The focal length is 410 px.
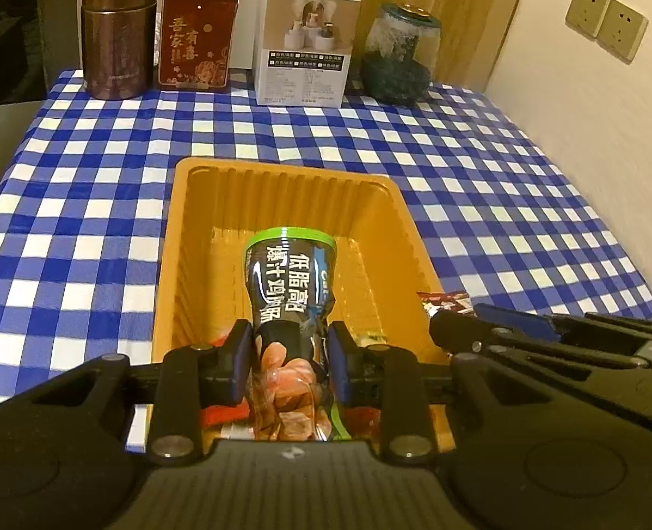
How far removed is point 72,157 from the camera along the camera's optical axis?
0.405 meters

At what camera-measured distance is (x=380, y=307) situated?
1.225 feet

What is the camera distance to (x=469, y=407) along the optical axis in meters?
0.079

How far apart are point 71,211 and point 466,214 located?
0.463 meters

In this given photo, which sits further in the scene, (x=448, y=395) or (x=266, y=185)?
(x=266, y=185)

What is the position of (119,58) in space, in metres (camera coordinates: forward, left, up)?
(0.464, 0.289, 0.289)

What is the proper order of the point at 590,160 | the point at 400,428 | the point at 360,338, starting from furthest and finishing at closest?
the point at 590,160
the point at 360,338
the point at 400,428

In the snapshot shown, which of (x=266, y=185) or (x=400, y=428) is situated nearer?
(x=400, y=428)

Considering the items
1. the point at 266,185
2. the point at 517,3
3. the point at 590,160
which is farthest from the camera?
the point at 517,3

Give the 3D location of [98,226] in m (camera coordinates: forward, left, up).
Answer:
(0.352, 0.222, 0.035)

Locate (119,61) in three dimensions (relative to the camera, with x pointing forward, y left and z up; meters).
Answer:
(0.468, 0.290, 0.285)

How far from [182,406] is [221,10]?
0.561 metres

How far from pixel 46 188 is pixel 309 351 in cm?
38.7

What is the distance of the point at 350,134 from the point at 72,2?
734 mm

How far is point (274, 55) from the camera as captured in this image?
516mm

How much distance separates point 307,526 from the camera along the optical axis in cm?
4.7

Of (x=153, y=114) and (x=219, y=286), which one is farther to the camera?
(x=153, y=114)

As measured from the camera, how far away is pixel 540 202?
0.563 metres

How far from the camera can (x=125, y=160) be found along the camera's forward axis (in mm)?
424

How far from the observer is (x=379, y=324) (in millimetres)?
364

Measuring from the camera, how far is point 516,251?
0.470m

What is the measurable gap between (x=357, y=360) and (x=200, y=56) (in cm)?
55.7

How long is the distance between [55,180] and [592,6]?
868 millimetres
